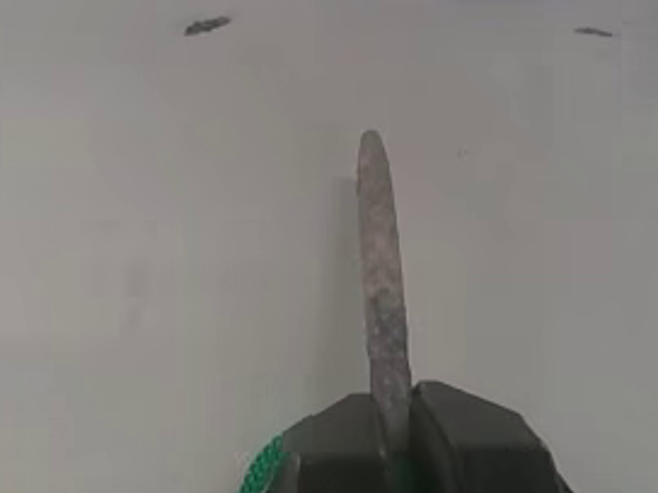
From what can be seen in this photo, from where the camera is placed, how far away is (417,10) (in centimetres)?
15.8

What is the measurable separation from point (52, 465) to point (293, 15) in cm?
8.3

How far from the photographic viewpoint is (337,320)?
0.119 metres

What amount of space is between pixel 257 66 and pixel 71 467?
0.070 m

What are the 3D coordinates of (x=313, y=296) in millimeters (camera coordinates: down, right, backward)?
(6, -2, -121)

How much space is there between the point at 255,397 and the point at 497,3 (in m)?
0.081

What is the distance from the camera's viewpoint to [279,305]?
121 millimetres

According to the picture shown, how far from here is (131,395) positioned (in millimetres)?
115

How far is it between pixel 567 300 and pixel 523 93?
0.040 meters

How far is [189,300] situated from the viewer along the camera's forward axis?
0.122m

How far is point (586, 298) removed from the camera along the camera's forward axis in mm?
121

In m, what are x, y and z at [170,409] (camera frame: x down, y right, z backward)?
(0.020, -0.019, -0.114)

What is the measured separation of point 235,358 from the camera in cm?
11.7

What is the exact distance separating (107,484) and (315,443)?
0.040 m

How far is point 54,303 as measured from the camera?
123 millimetres

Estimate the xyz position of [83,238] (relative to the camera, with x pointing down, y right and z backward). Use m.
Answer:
(-0.001, -0.033, -0.129)

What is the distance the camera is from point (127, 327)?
12.0 centimetres
